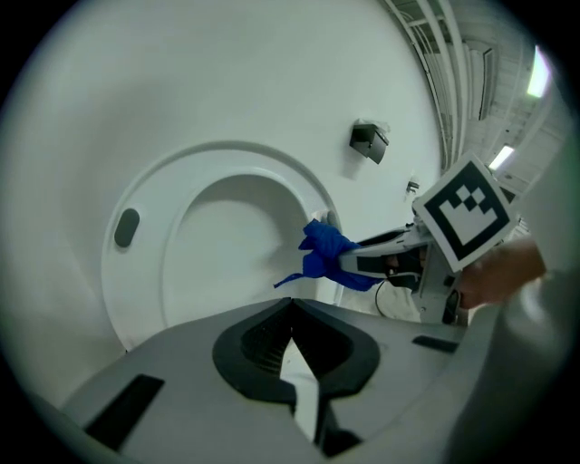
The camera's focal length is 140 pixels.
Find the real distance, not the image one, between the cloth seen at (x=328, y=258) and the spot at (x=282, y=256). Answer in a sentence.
The real-world distance between the cloth seen at (x=328, y=258) and the spot at (x=282, y=256) is approximately 7.0 centimetres.
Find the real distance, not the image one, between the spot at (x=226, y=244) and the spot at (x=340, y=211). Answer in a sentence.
The real-world distance between the spot at (x=226, y=244) and the spot at (x=340, y=211) is approximately 63.5 centimetres.
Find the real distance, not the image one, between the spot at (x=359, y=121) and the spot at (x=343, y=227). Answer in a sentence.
The real-world distance between the spot at (x=359, y=121) and the spot at (x=343, y=227) is approximately 54.5 centimetres.
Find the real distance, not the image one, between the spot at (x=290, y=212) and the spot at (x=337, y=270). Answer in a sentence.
The real-world distance between the spot at (x=290, y=212) and the spot at (x=337, y=270) is approximately 10.6 centimetres.
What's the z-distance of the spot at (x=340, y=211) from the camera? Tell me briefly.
The depth of the spot at (x=340, y=211) is 68.0 centimetres.
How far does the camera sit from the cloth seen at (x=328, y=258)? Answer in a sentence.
Looking through the camera, the cloth seen at (x=328, y=258) is about 18.0 centimetres away.
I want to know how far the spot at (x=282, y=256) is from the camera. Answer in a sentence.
The z-distance from the camera to the spot at (x=282, y=256) is 20.7 centimetres.
